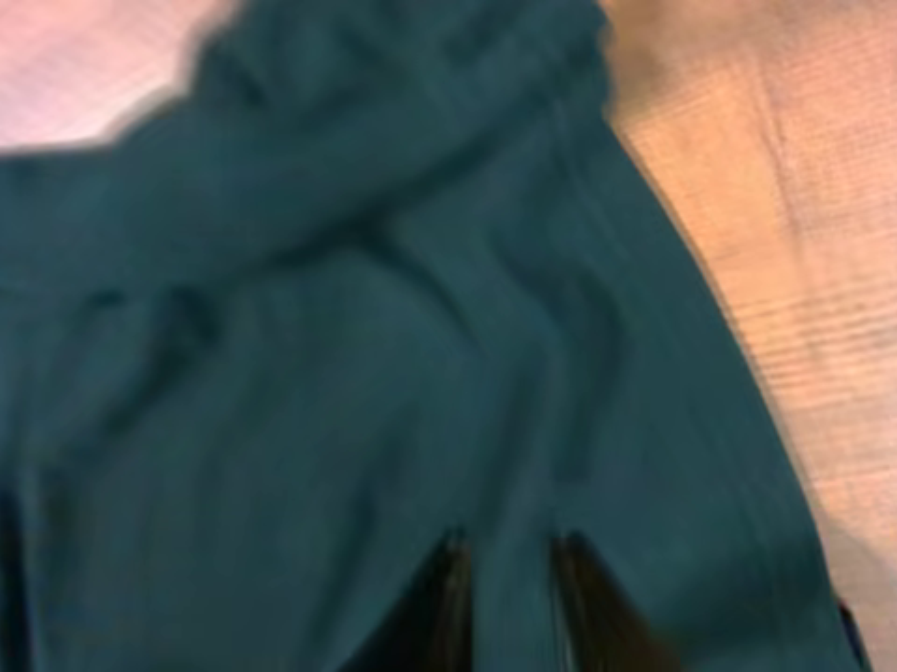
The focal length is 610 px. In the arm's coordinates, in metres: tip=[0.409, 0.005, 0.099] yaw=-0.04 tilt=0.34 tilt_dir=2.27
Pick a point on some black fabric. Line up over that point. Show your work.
Black fabric: pixel (329, 327)
Going straight down, the gripper lands at: (603, 386)
Gap right in the picture ≈ -0.100 m
Gap up in the picture ≈ 0.015 m
Picture right, in the arm's axes = (cos(yaw), sin(yaw)) = (cos(-0.04), sin(-0.04)) = (0.999, -0.040)
Picture up, in the arm's axes = (-sin(yaw), cos(yaw)) = (0.040, 0.999)
Move = gap right × picture right + gap up × picture up = -0.100 × (0.999, -0.040) + 0.015 × (0.040, 0.999) = (-0.099, 0.019) m
New position = tip + move = (0.409, 0.005) + (-0.099, 0.019) = (0.310, 0.024) m
Distance to move = √((-0.099)² + 0.019²) = 0.101 m
Already lined up (within 0.02 m)? 0.101 ≥ 0.02, so no
